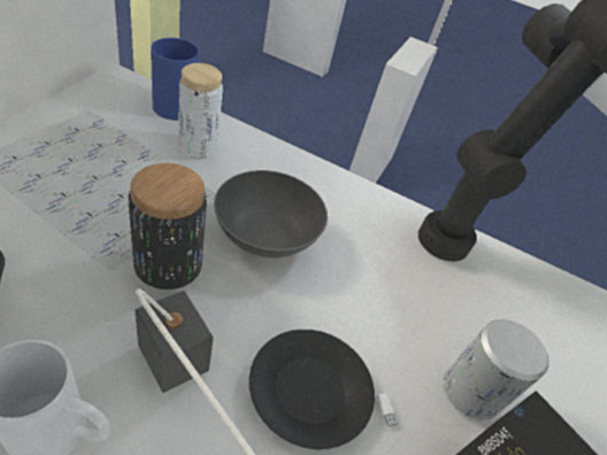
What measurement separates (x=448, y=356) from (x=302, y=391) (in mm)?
205

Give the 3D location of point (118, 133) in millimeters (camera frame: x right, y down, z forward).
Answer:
(-308, -156, 812)

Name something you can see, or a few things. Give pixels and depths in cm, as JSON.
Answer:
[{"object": "bowl", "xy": [270, 213], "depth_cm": 74.4}, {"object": "mug", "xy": [28, 391], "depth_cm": 47.4}, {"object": "plate", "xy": [312, 388], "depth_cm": 55.8}, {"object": "jar", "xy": [199, 109], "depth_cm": 73.8}]

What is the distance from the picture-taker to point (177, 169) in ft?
1.855

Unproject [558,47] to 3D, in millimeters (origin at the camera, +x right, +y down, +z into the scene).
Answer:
(316, -223, 631)

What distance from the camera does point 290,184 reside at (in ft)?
2.430

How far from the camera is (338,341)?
0.596 metres

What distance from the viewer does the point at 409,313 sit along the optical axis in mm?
671

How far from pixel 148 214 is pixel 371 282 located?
32.8cm

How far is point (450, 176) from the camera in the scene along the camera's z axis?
2390 mm

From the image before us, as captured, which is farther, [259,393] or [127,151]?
[127,151]

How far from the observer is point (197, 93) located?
2.367 feet

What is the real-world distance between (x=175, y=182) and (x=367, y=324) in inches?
11.99

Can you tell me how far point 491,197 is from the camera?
26.36 inches

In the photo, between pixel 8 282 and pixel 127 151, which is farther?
pixel 127 151

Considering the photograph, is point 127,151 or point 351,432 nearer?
point 351,432

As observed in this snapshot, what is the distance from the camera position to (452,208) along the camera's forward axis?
71.7cm

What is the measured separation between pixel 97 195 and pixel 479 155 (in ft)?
1.755
